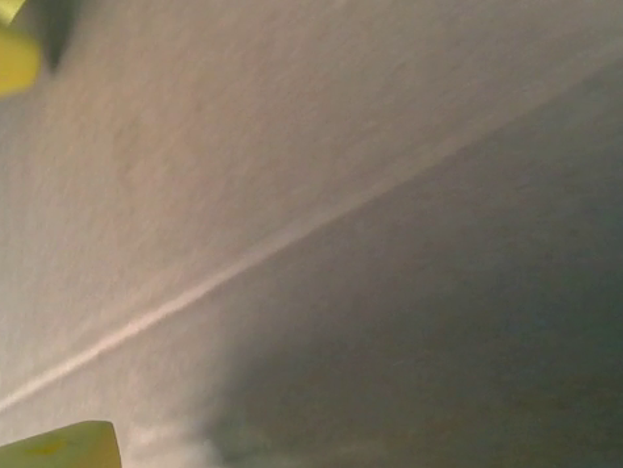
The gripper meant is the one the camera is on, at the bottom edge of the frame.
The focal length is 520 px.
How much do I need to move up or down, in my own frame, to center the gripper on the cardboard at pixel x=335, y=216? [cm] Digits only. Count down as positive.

-3.6

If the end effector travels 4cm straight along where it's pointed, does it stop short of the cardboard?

no

